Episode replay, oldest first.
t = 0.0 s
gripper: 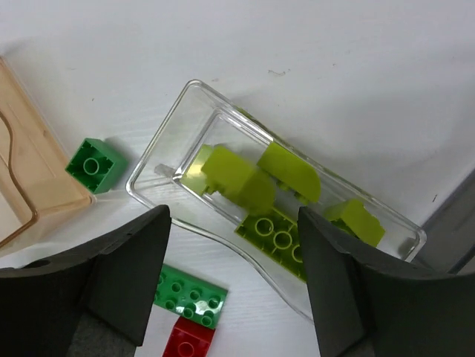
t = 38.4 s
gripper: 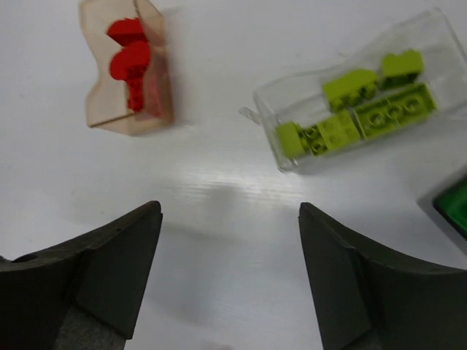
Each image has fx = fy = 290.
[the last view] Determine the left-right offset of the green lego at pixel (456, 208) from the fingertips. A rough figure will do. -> It comes to 162 millimeters to the right.
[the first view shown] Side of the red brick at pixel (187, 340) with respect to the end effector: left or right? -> Left, as far as I can tell.
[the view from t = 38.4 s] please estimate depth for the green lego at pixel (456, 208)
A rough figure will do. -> It's 205 millimeters away.
